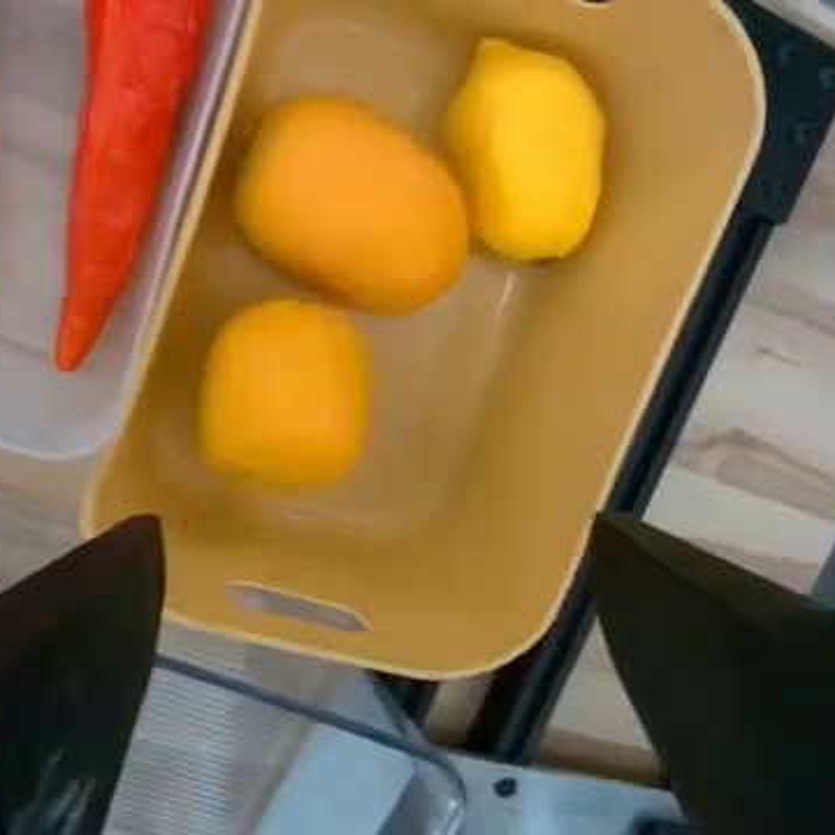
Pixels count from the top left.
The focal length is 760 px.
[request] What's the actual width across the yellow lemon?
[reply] About 2 in across.
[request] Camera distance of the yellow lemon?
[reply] The depth is 9 in.
